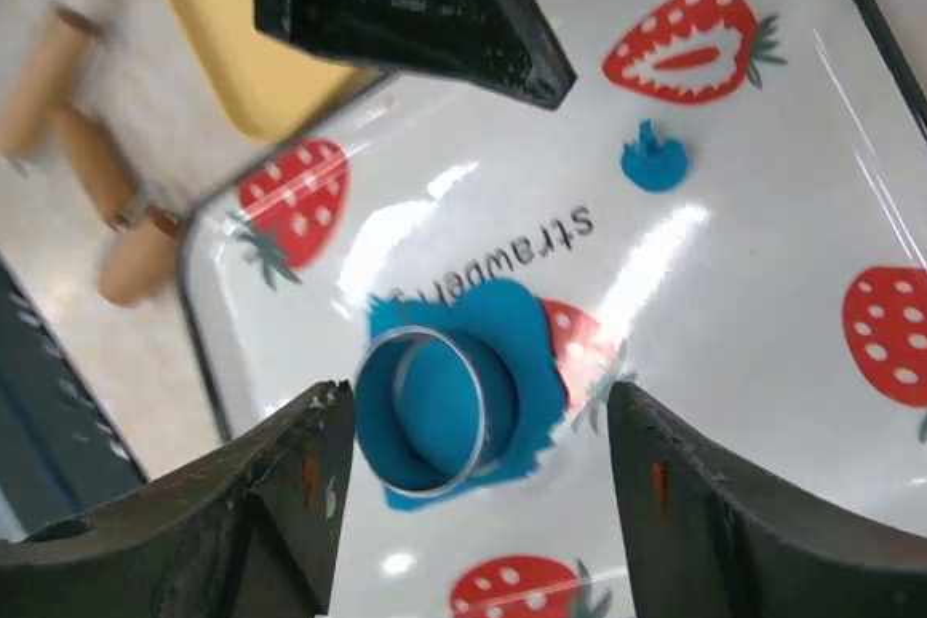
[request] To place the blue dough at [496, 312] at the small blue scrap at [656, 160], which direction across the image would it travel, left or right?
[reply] Right.
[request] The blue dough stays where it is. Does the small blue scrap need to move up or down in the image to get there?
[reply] Down.
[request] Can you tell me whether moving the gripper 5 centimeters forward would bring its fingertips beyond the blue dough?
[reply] No.
